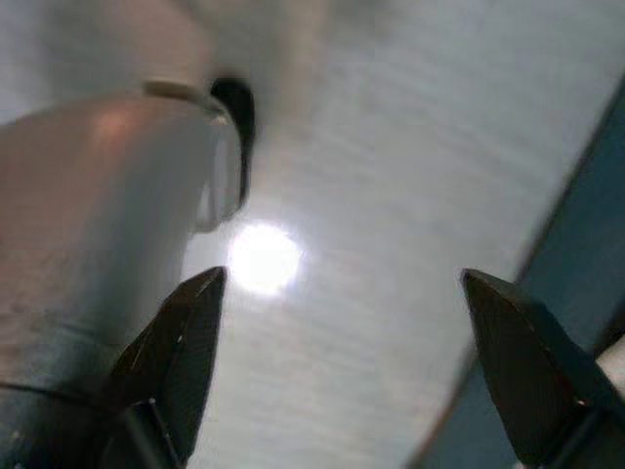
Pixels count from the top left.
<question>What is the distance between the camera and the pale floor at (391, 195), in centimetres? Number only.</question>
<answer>59.3</answer>
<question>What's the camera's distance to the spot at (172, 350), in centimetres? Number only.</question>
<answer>7.5</answer>
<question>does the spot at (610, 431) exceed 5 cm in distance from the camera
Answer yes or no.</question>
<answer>yes</answer>
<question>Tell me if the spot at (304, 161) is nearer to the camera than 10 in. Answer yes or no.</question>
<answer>no</answer>
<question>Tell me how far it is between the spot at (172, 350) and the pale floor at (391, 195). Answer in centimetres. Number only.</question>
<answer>54.3</answer>
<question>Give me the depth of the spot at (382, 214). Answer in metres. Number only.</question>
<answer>0.599</answer>
